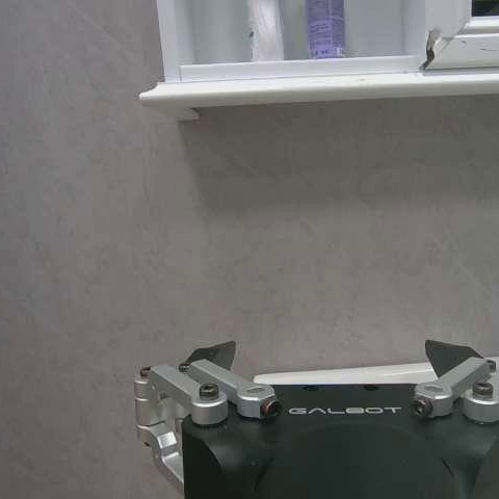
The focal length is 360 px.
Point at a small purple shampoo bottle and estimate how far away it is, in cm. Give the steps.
Location: (325, 23)
Opposite edges: (307, 29), (344, 29)
Size in the image = 344 − 307 = 37 px
True size ≈ 4.3 cm
Depth = focal length × true size / size in the image = 360 × 4.3 / 37 = 41.8 cm
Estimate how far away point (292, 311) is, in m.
0.520
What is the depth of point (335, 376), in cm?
52.8
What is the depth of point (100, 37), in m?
0.448
